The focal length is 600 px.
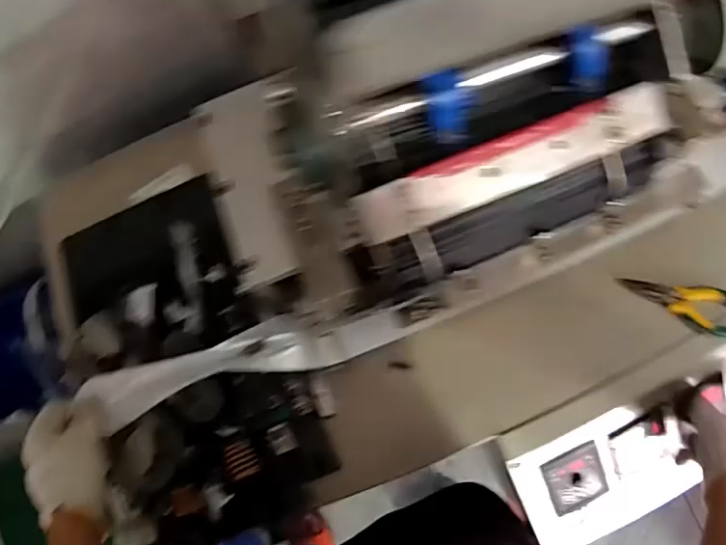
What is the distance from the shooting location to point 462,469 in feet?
3.604

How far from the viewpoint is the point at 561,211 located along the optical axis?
508 millimetres

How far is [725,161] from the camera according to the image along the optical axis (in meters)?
0.559

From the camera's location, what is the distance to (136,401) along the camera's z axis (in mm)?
508

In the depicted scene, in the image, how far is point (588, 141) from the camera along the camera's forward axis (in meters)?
0.428

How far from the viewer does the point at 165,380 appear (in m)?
0.520

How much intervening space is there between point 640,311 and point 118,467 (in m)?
0.558

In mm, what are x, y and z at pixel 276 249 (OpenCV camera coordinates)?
(-76, -20, 519)

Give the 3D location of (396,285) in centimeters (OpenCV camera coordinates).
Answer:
(2.8, 1.1, 49.4)

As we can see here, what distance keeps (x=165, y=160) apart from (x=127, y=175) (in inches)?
2.45

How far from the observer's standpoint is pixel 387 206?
41.4 centimetres

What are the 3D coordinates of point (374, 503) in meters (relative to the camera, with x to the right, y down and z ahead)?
(0.013, 0.470, 1.145)

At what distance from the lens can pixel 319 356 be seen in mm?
583

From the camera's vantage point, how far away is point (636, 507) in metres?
0.608
